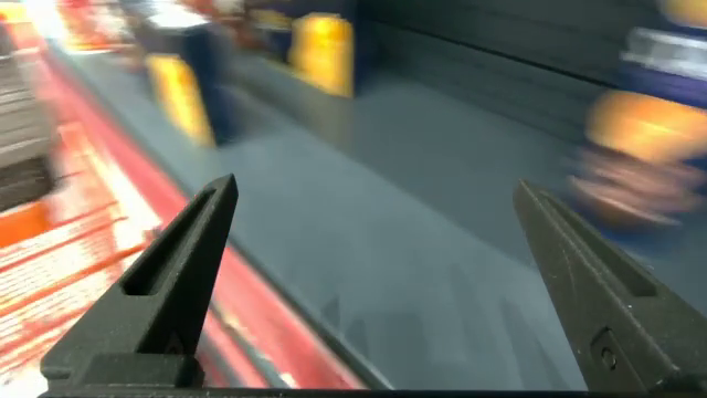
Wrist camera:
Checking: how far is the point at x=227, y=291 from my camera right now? I'd estimate 23.9 cm.
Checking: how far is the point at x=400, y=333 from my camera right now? I'd estimate 19.8 cm.
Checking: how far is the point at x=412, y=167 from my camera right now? I'd estimate 30.0 cm.
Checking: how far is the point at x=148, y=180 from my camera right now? I'd estimate 30.3 cm.
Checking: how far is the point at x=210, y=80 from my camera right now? I'd estimate 27.7 cm.
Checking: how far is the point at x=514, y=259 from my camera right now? I'd estimate 23.4 cm.
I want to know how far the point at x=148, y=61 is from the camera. It's 30.2 cm away.
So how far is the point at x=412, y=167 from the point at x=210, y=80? Around 17.3 cm.
